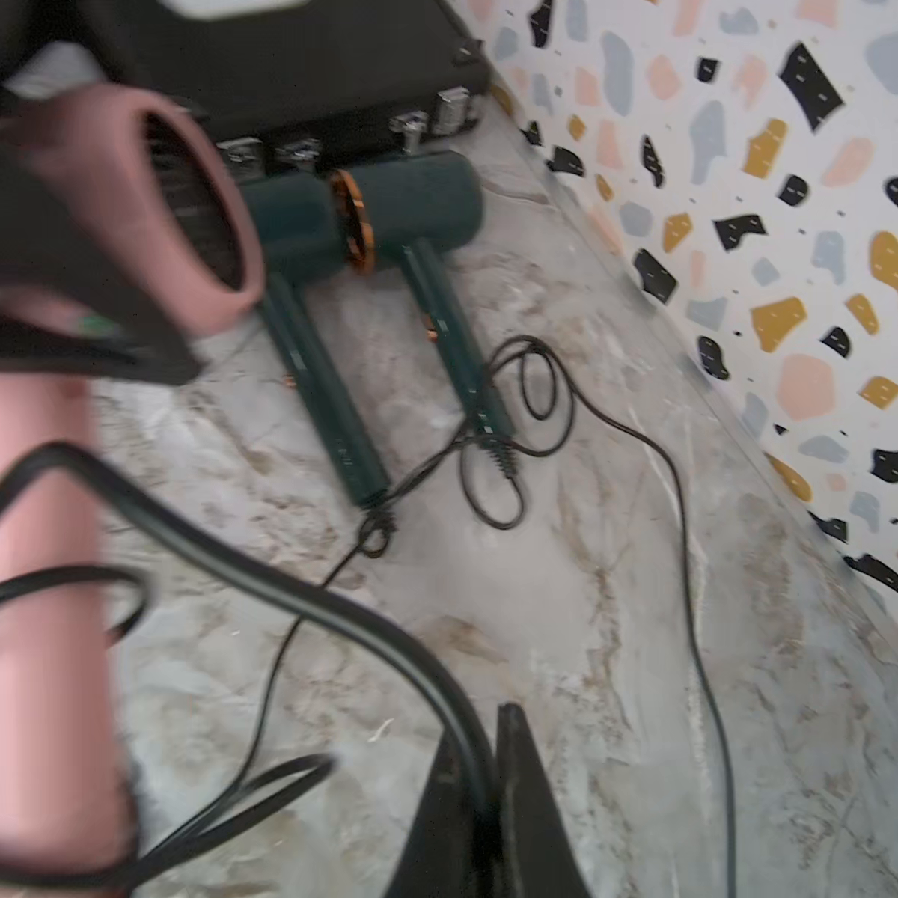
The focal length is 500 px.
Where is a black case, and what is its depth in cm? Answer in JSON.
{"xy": [319, 69], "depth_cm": 40.6}
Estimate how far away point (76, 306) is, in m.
0.13
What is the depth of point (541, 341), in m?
0.44
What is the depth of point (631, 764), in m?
0.37
